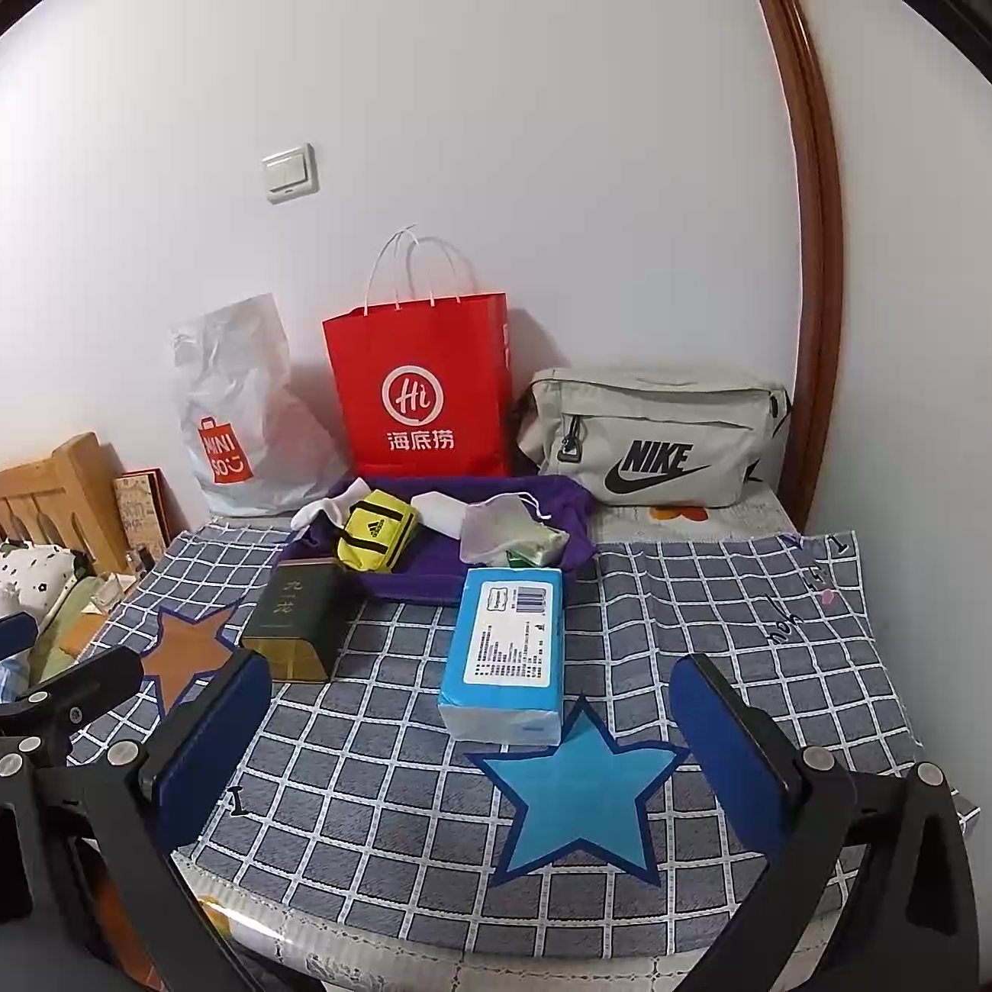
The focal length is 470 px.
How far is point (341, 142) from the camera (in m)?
0.52
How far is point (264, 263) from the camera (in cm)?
63.6
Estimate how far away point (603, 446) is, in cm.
58.5
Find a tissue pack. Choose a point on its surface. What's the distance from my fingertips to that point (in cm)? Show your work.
Where the fingertips would meet: pixel (475, 649), depth ≈ 12.9 cm
Tissue pack: pixel (501, 687), depth ≈ 32.8 cm
Forward = object depth - fingertip depth = 32.8 - 12.9 = 19.9 cm
Right of the fingertips ≈ 2.1 cm
Down from the fingertips ≈ 8.6 cm
Distance = √(forward² + right² + down²) = √(19.9² + 2.1² + 8.6²) = 21.8 cm
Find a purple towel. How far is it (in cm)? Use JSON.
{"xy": [433, 584], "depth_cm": 47.6}
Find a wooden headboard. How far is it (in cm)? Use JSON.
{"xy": [69, 487], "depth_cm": 80.9}
